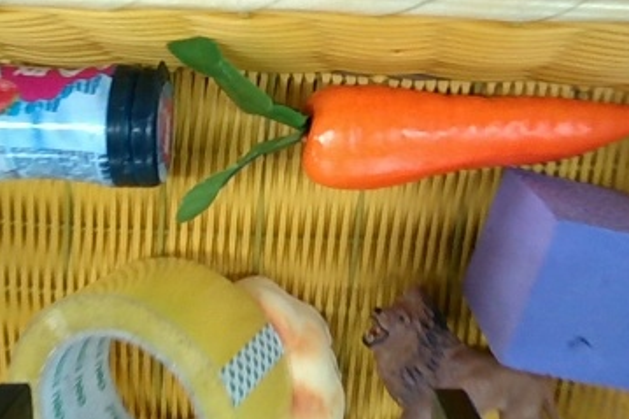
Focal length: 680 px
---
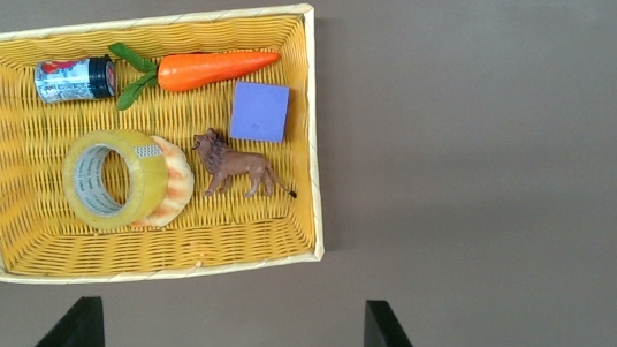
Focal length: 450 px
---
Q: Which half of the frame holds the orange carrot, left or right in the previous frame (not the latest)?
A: right
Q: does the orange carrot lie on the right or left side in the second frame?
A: left
